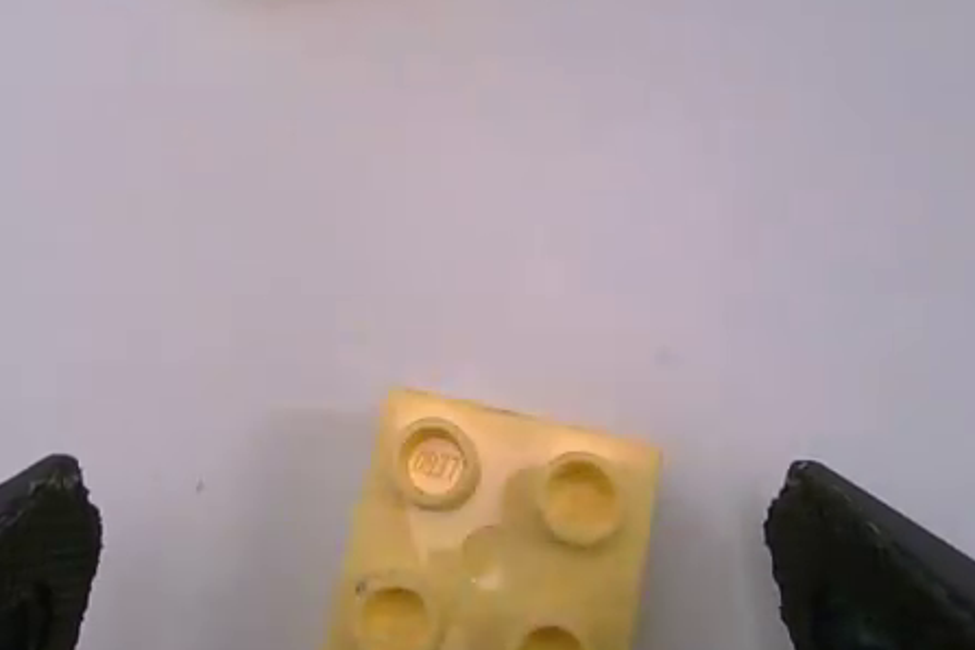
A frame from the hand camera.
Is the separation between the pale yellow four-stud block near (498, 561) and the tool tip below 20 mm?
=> yep
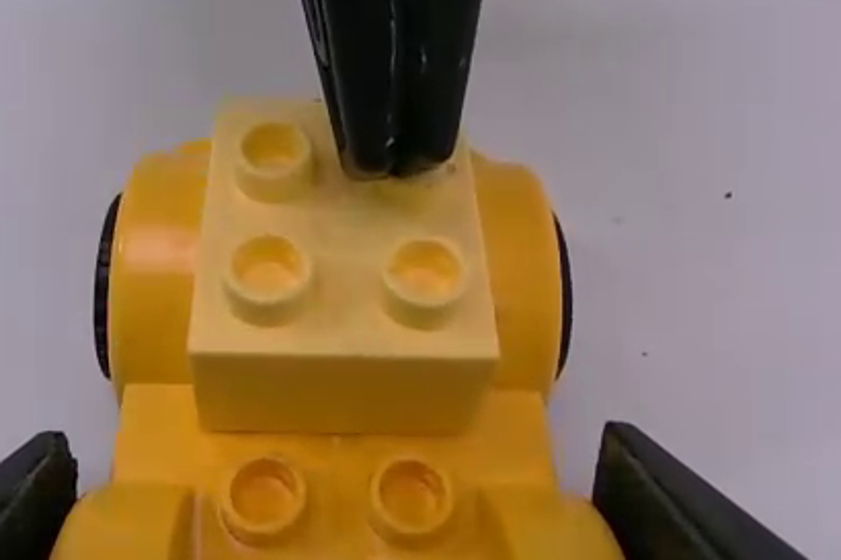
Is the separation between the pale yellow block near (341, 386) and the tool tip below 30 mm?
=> yep
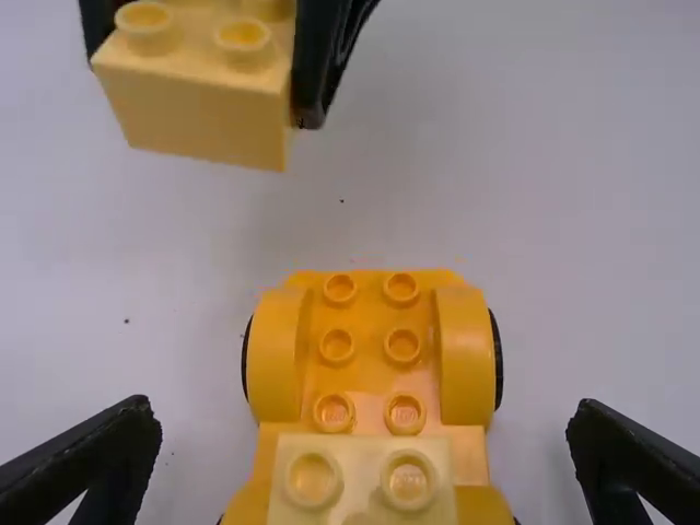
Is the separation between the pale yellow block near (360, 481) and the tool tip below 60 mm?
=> yep
